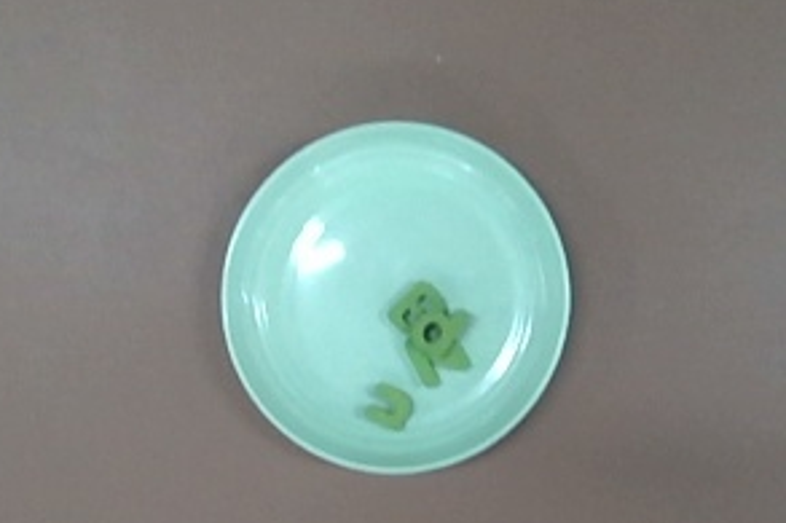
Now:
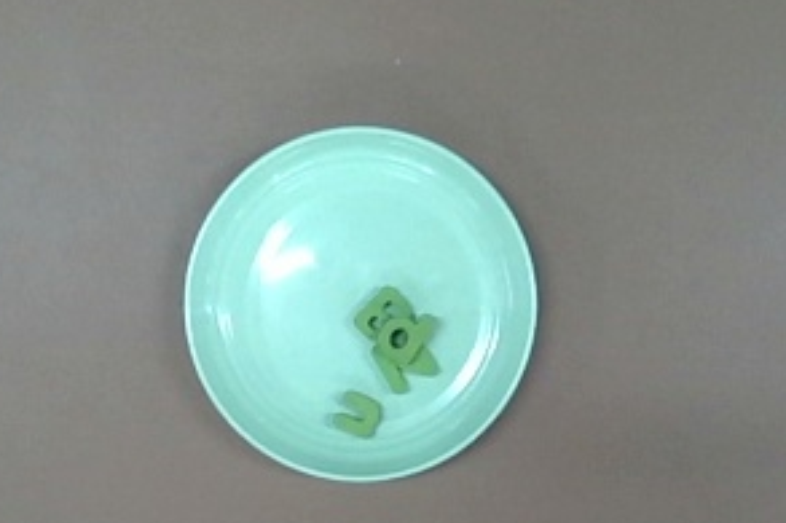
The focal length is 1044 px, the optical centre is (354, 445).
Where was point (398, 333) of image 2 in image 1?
[431, 328]
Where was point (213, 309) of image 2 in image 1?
[249, 299]
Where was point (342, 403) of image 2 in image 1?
[373, 395]
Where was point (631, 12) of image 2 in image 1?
[672, 15]
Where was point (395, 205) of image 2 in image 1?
[432, 200]
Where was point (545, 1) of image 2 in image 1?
[587, 2]
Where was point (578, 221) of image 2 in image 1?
[612, 221]
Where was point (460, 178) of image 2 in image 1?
[497, 176]
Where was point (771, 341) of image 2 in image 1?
out of view
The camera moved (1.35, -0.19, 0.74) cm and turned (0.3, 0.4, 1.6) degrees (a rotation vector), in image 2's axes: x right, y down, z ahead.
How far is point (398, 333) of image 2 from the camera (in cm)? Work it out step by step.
Match in image 1: (431, 328)
Lens distortion: small
Corrected for the turn = (431, 328) rotated by (-0.3, -0.4, -1.6) degrees = (420, 332)
Parallax in x = 420 - 398 = 22 px
Pixels from centre = 420 - 354 = 66 px
Depth = (focal length * move right - pixels from centre * move ahead) / parallax = (1044 * 1.35 - 66 * 0.74) / 22 = (1409.4 - 48.84) / 22 = 1360.56 / 22 = 61.8 cm
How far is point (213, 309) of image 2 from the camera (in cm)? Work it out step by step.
Match in image 1: (249, 299)
Lens distortion: small
Corrected for the turn = (249, 299) rotated by (-0.3, -0.4, -1.6) degrees = (238, 308)
Parallax in x = 238 - 213 = 25 px
Pixels from centre = 238 - 354 = -116 px
Depth = (focal length * move right - pixels from centre * move ahead) / parallax = (1044 * 1.35 - (-116) * 0.74) / 25 = (1409.4 - (-85.84)) / 25 = 1495.24 / 25 = 59.8 cm
